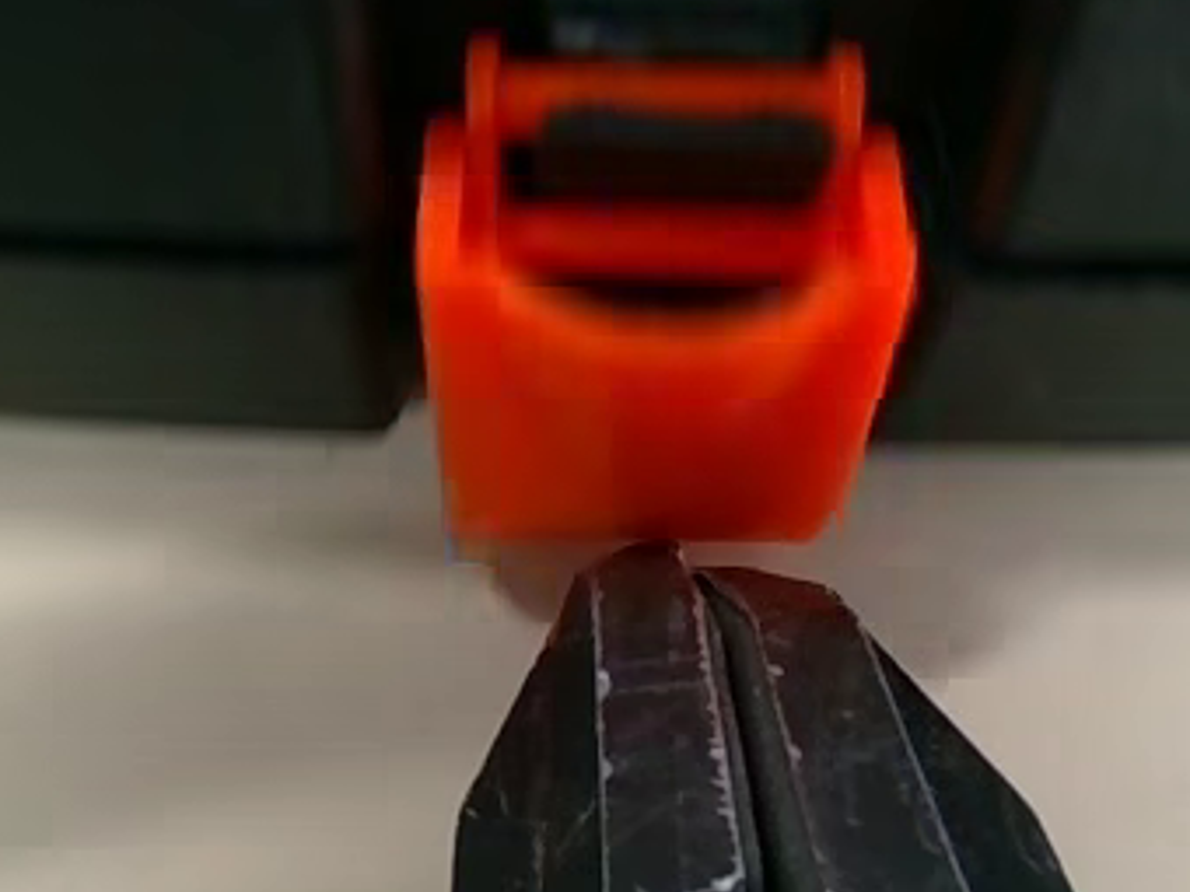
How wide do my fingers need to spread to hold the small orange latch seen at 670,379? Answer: 2.5 centimetres or so.
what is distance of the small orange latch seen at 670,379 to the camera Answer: I'd say 7.4 centimetres.
